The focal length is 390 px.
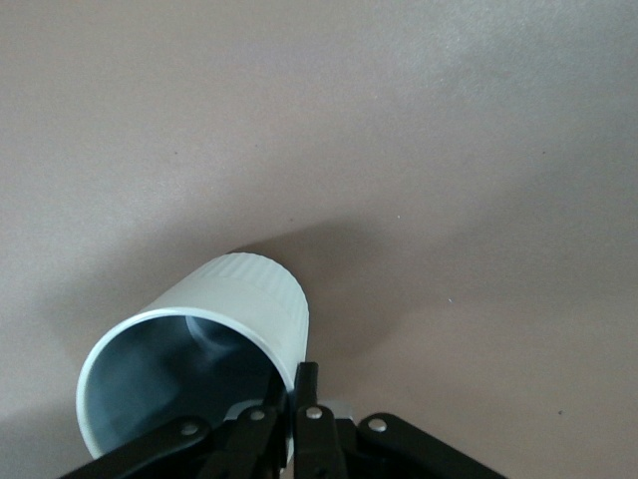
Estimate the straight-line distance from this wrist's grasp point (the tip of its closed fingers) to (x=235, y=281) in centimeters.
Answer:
5.0

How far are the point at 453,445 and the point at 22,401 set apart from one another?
0.978 feet

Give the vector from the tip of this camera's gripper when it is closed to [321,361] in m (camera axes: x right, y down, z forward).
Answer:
(0.011, 0.015, 0.077)

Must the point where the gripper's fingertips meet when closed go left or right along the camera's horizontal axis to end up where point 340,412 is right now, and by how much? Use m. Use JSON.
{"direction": "right", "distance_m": 0.020}

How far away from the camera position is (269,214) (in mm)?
224

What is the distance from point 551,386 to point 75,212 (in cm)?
30.9

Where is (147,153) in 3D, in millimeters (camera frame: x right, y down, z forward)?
(-101, -51, 221)

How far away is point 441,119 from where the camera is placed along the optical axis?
0.203 metres

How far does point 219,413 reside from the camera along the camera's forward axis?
19.3 centimetres

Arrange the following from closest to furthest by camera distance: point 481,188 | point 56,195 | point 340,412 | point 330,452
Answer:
point 330,452 → point 340,412 → point 481,188 → point 56,195

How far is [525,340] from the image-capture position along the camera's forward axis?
0.227 m

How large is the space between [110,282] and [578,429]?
1.009 ft

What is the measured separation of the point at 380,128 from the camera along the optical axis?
0.679ft

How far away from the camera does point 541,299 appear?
0.723 ft

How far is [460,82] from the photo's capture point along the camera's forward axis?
7.79 inches

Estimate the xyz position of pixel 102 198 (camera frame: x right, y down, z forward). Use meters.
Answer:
(-0.132, -0.026, 0.230)

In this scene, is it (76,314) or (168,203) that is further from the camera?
(76,314)

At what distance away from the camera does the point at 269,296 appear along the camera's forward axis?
0.169 m

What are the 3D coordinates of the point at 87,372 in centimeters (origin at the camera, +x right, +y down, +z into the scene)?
(-8.5, 4.8, 13.8)

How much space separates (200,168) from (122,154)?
0.048 metres

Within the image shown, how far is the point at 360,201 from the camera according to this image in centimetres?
21.7

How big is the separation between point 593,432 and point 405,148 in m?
0.211

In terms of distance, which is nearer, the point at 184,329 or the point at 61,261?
the point at 184,329

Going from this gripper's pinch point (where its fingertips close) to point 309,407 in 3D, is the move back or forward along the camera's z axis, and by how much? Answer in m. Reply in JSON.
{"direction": "back", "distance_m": 0.044}

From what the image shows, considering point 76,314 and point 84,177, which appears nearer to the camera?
point 84,177

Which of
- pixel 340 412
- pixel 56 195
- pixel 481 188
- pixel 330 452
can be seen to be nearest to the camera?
pixel 330 452

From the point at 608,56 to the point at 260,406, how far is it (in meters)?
0.225
